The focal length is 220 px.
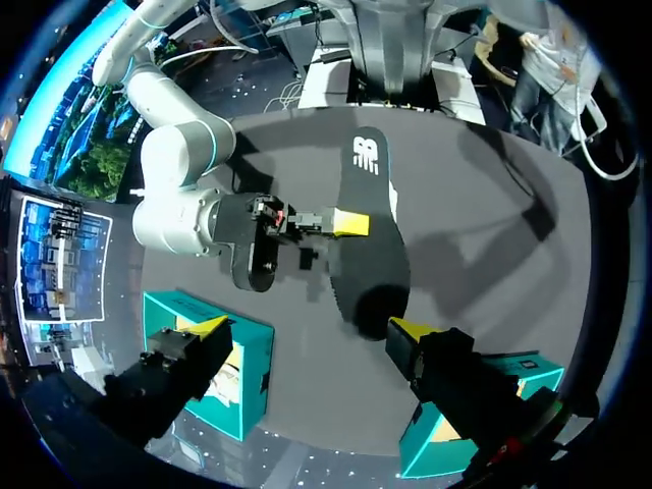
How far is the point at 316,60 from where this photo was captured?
82.1 centimetres

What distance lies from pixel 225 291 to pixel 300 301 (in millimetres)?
216

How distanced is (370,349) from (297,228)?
35.2cm

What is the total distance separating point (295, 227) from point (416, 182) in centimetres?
35.3

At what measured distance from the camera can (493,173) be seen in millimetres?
395

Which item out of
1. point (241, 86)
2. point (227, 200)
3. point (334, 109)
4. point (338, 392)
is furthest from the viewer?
point (241, 86)

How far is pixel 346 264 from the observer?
230mm

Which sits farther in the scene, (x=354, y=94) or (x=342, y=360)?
(x=354, y=94)

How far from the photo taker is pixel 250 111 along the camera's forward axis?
1.565 m

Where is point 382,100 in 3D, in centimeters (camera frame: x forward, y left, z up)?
(77.4, -28.4, 63.7)

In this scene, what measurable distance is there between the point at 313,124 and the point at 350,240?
447 millimetres

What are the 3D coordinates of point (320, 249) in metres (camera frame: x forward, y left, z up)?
(0.489, -0.004, -0.012)

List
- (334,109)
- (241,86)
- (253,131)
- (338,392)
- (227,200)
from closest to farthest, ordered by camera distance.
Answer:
1. (227,200)
2. (338,392)
3. (334,109)
4. (253,131)
5. (241,86)

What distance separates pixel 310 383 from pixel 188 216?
18.09 inches

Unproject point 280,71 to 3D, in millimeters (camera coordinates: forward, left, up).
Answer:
(1574, 366, 1664)

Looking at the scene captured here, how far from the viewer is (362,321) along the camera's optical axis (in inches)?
8.60

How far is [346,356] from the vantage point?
0.443m

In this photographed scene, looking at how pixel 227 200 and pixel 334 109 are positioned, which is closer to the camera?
pixel 227 200

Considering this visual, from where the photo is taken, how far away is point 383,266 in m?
0.217

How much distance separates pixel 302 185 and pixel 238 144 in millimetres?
278

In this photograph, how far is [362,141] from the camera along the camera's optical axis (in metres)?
0.252

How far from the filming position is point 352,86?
0.819 meters

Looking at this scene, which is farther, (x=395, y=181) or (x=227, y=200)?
(x=395, y=181)
